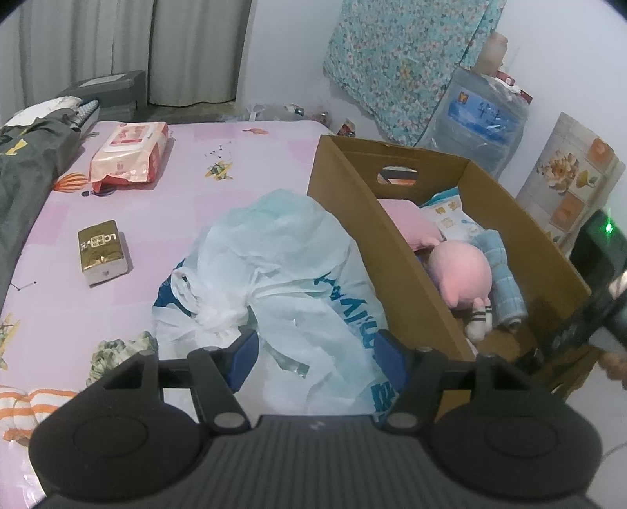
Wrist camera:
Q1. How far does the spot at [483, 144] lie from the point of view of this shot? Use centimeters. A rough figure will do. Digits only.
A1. 70

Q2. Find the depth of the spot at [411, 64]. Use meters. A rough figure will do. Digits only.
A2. 1.09

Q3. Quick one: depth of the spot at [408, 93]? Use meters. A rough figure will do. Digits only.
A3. 1.16

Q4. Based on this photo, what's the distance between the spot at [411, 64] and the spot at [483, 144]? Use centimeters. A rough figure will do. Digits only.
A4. 72

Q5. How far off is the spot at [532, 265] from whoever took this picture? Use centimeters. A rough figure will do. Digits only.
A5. 35

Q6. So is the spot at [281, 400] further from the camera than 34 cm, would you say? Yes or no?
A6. no

